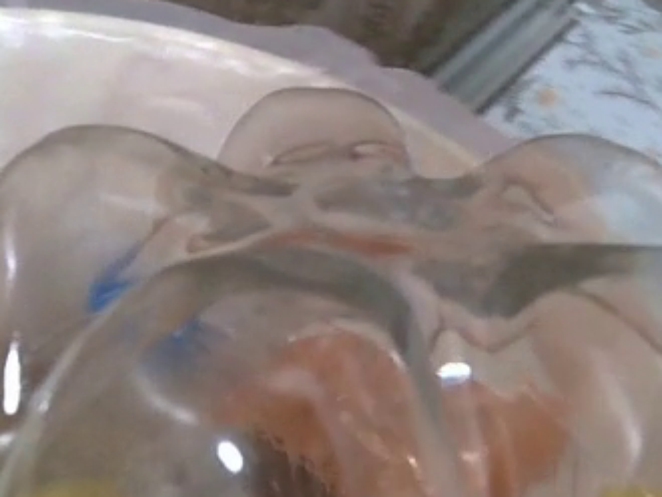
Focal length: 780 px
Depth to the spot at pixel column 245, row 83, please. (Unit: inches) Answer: The camera is 5.9 in from the spot at pixel column 245, row 83.
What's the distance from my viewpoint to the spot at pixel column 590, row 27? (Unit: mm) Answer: 561 mm.
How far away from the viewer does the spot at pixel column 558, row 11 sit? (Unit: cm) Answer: About 57.1 cm.
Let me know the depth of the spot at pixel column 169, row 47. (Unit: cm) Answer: Its depth is about 14.5 cm.
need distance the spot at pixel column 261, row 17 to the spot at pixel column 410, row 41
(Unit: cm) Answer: About 18.7 cm, straight-line.
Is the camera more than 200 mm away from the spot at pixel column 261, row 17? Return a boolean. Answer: True
